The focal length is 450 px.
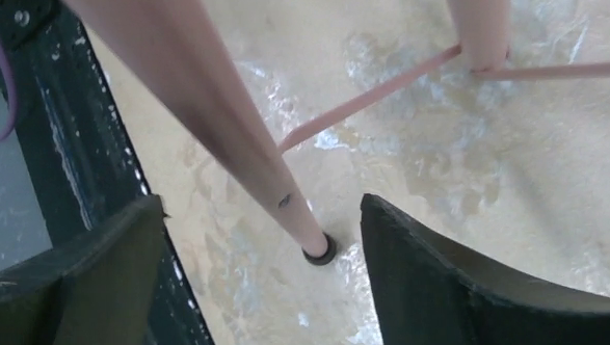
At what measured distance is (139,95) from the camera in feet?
1.121

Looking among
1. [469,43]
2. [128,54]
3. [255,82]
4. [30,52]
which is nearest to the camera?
[128,54]

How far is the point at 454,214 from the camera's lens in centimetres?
25.7

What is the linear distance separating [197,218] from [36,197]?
16.8 cm

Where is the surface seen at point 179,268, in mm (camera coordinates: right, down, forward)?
(-92, 70, 326)

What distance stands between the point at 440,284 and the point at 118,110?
326 millimetres

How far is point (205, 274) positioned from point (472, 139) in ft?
0.646

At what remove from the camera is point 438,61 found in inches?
10.18

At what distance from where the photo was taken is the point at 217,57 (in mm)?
68

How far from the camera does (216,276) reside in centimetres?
31.6

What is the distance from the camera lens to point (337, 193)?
11.11 inches

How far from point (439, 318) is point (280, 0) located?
0.844 ft

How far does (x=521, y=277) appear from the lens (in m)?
0.085

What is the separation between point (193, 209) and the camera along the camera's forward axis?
0.323 m

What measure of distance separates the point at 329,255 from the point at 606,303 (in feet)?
0.704

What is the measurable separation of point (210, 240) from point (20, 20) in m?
0.272

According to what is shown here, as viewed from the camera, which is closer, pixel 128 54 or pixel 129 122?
pixel 128 54

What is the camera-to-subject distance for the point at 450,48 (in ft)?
0.838

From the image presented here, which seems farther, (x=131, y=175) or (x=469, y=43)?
(x=131, y=175)

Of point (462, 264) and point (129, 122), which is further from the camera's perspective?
point (129, 122)

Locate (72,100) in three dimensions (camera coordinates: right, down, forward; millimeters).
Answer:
(-199, -61, 365)

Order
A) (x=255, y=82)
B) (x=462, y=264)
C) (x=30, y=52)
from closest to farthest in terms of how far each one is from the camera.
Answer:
(x=462, y=264) < (x=255, y=82) < (x=30, y=52)

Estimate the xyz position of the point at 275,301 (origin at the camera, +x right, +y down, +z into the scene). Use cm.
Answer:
(-2.0, 8.4, 29.9)
